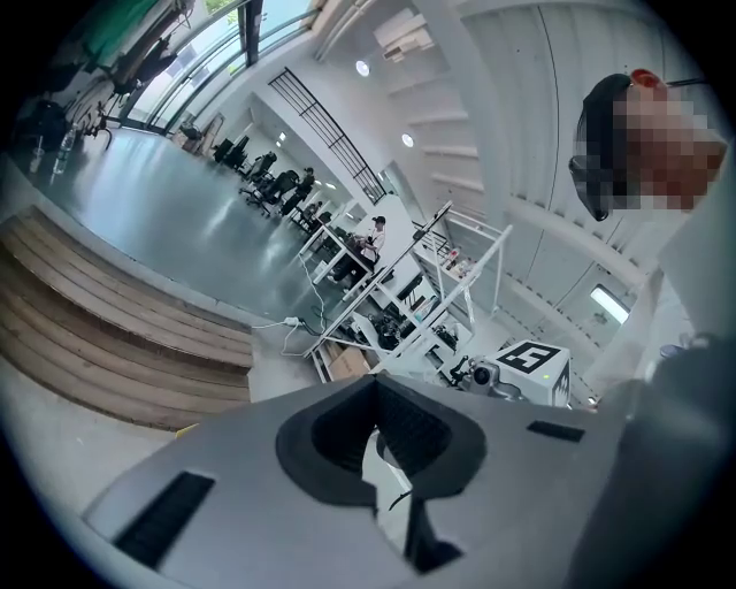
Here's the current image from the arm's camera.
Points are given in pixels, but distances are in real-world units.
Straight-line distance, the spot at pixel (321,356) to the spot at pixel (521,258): 10.8 feet.
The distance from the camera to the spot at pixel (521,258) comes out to 7.7 feet.
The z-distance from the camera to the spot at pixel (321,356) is 5.1 feet.
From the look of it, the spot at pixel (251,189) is 11.3 feet from the camera.
